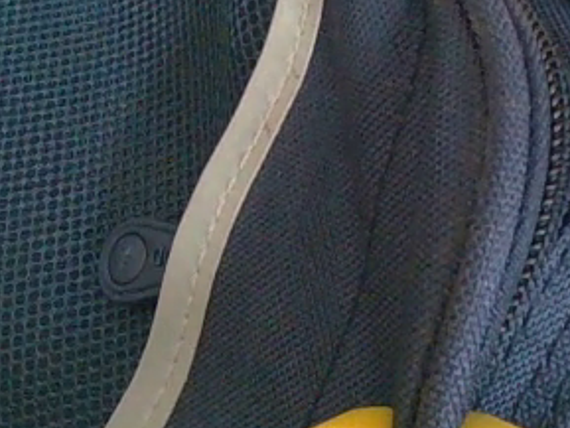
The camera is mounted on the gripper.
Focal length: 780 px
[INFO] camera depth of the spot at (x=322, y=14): 0.123 meters
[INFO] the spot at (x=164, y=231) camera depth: 0.135 meters
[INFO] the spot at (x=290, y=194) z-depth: 0.122 meters
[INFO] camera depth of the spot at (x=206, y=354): 0.127 meters
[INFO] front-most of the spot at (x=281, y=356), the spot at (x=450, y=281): the spot at (x=450, y=281)
